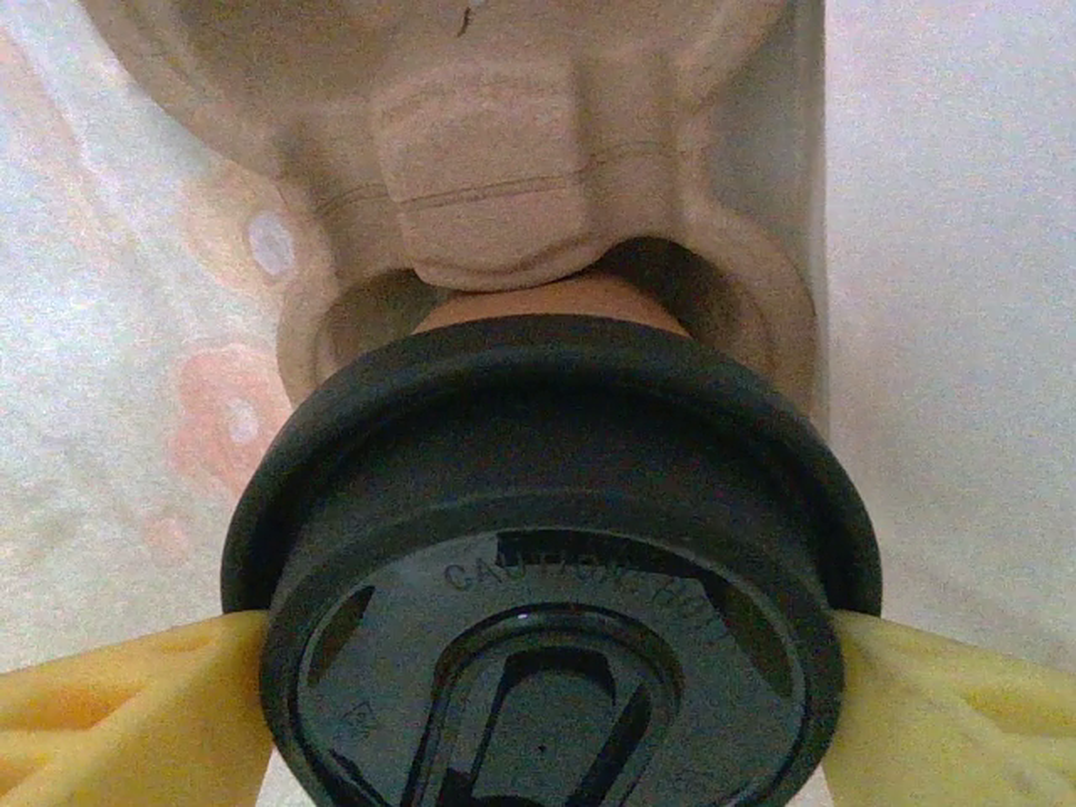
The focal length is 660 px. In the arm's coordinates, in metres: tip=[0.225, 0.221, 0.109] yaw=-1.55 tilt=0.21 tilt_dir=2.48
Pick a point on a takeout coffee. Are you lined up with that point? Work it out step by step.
Takeout coffee: at (555, 572)
Spot straight below the gripper: (544, 639)
Gap right in the picture ≈ 0.002 m
Gap up in the picture ≈ 0.027 m
Picture right, in the arm's axes = (cos(yaw), sin(yaw)) = (cos(-1.55), sin(-1.55)) = (0.021, -1.000)
Picture up, in the arm's axes = (-sin(yaw), cos(yaw)) = (1.000, 0.021)
Move = gap right × picture right + gap up × picture up = 0.002 × (0.021, -1.000) + 0.027 × (1.000, 0.021) = (0.027, -0.001) m
Goal = tip + move = (0.225, 0.221) + (0.027, -0.001) = (0.252, 0.220) m
Distance to move = √(0.027² + (-0.001)²) = 0.027 m
Lined up (within 0.02 m)? 0.027 ≥ 0.02, so no
